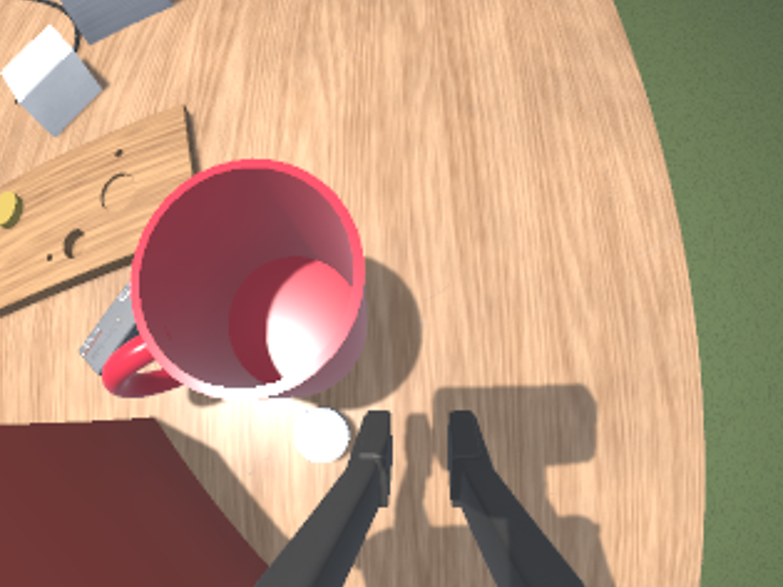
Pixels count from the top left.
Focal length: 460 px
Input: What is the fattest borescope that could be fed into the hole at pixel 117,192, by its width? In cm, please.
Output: 2
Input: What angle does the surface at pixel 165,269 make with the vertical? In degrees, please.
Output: 0
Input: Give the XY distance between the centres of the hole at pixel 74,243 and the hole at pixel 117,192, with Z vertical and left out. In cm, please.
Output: 4
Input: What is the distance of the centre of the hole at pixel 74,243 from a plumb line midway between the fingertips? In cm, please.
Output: 20
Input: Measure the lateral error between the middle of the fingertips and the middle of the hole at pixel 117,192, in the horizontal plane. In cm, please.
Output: 19
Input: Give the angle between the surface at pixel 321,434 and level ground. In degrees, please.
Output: 0
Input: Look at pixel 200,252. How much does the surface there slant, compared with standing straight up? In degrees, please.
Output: 0
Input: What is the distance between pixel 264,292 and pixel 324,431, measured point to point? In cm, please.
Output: 7
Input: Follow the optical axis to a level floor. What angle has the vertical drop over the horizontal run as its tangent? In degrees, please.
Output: 78
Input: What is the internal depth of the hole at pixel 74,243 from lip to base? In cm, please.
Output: 1
